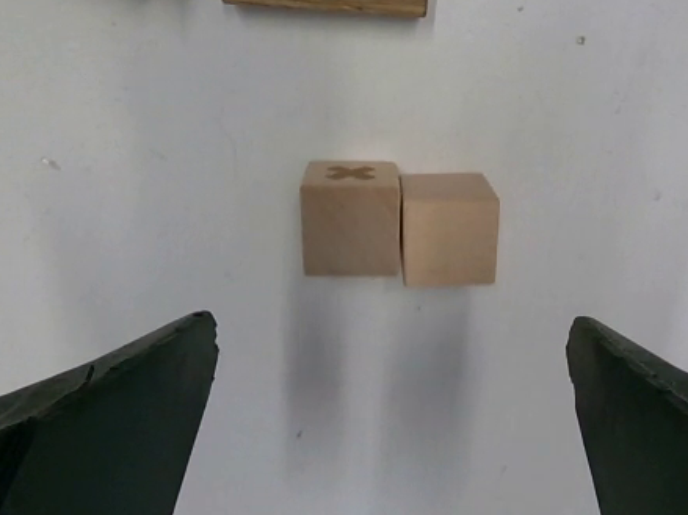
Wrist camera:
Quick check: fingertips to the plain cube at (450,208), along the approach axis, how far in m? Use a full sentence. Only counting the approach direction, the plain cube at (450,208) is forward of the fingertip plane by 0.05 metres.
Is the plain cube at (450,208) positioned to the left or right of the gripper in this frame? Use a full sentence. Compared with the jaws, the plain cube at (450,208) is off to the right.
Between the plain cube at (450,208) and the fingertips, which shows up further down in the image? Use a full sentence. In the image, the fingertips appear further down.
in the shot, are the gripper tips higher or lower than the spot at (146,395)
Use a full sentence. The gripper tips are higher in the shot.
